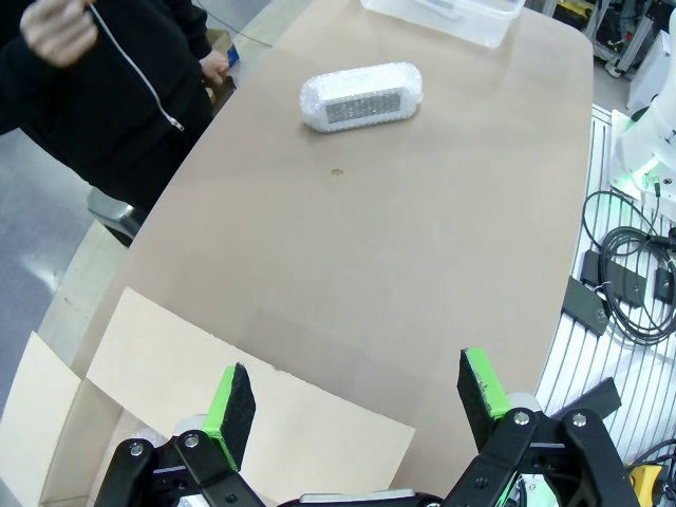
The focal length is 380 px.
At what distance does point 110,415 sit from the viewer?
0.42 metres

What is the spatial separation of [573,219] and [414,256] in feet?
0.82

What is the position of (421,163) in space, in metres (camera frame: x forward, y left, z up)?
(0.529, -0.122, 0.135)

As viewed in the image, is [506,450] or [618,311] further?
[618,311]

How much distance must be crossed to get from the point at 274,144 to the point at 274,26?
184.3 centimetres

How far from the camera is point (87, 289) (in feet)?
4.88

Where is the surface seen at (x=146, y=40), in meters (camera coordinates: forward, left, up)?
(0.507, 0.317, 0.359)

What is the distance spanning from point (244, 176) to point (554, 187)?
0.46 meters

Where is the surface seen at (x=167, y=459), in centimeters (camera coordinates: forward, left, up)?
(9.1, 4.9, -5.8)

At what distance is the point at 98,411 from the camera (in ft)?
1.30

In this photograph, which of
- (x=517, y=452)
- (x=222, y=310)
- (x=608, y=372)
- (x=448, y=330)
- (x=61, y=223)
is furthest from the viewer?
(x=61, y=223)

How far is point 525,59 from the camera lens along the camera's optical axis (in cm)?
58.8

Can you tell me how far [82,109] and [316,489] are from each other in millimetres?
614

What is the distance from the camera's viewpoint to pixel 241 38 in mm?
1958

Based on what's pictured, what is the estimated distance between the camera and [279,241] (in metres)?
0.51

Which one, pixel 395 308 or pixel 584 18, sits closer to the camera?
pixel 395 308

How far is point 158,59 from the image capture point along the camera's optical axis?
21.49 inches

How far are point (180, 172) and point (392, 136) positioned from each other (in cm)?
33.5

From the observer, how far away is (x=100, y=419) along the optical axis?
40.2 centimetres

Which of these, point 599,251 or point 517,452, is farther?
point 599,251

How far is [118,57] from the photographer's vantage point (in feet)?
1.55

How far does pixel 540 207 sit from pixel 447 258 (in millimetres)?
165

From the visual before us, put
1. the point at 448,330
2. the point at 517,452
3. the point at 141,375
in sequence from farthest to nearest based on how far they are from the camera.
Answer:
the point at 448,330
the point at 141,375
the point at 517,452
